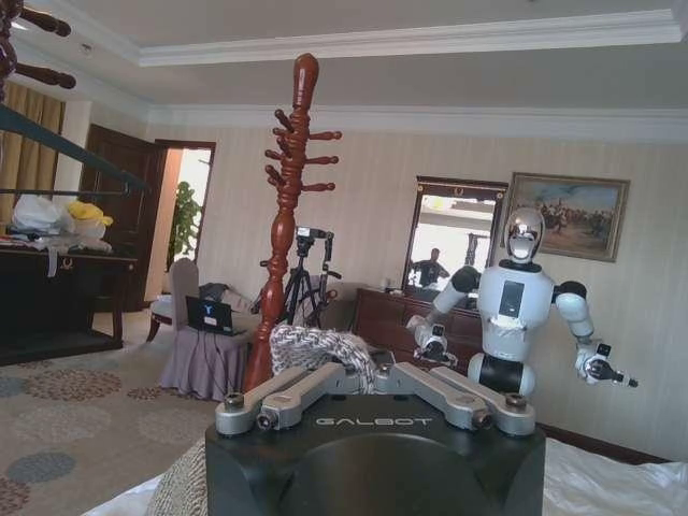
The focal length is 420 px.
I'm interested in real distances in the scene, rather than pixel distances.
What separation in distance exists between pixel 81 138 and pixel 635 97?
16.548 feet

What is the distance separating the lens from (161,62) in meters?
3.650

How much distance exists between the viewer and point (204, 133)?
4.804 meters

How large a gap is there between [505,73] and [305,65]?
1960 mm

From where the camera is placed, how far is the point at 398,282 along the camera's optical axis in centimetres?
375.3

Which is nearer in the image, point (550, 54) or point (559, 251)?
point (550, 54)

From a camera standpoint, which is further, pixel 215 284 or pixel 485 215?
pixel 215 284

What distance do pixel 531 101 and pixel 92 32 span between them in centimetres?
351.3

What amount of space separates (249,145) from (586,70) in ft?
10.355

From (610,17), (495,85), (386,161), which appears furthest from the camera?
(386,161)

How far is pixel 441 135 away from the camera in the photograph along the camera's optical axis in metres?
3.666

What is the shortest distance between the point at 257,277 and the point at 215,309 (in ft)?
4.783

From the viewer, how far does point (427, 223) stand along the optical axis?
3.621 m

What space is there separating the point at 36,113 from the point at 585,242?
17.582 feet

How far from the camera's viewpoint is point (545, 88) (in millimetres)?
2948

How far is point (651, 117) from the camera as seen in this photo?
3.036 meters

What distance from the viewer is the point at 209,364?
9.441 ft

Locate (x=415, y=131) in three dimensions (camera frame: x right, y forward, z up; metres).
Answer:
(0.681, 3.766, 1.162)

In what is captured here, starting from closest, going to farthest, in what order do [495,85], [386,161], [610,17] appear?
[610,17], [495,85], [386,161]

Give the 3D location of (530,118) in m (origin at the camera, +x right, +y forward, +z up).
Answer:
(1.542, 3.376, 1.152)

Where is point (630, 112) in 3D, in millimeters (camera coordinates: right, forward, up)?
(2145, 3072, 1100)

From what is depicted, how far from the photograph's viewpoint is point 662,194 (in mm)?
2987

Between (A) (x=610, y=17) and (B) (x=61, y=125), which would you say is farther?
(B) (x=61, y=125)
